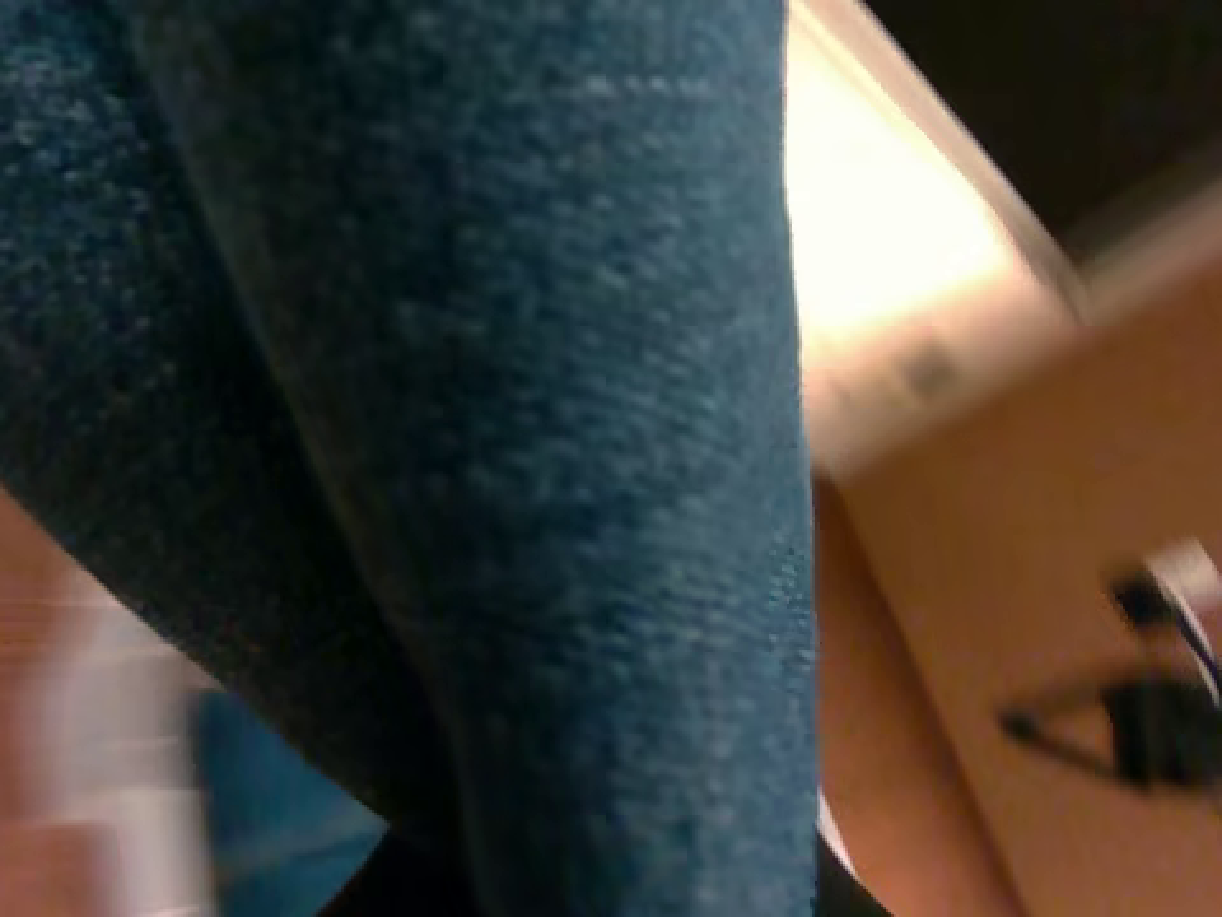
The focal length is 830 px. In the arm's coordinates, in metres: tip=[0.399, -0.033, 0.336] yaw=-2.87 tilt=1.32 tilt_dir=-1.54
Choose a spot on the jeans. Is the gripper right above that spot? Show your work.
Jeans: pixel (314, 271)
Where the gripper would land: below the image
Offset right in the image ≈ -0.055 m
Offset up in the image ≈ 0.005 m
Image right, in the arm's axes = (cos(yaw), sin(yaw)) = (cos(-2.87), sin(-2.87)) = (-0.963, -0.268)
Image up, in the arm's axes = (-sin(yaw), cos(yaw)) = (0.268, -0.963)
Move = offset right × image right + offset up × image up = -0.055 × (-0.963, -0.268) + 0.005 × (0.268, -0.963) = (0.054, 0.010) m
New position = tip + move = (0.399, -0.033) + (0.054, 0.010) = (0.453, -0.023) m
Length of the move = √(0.054² + 0.010²) = 0.055 m
Lined up (within 0.02 m)? 0.055 ≥ 0.02, so no
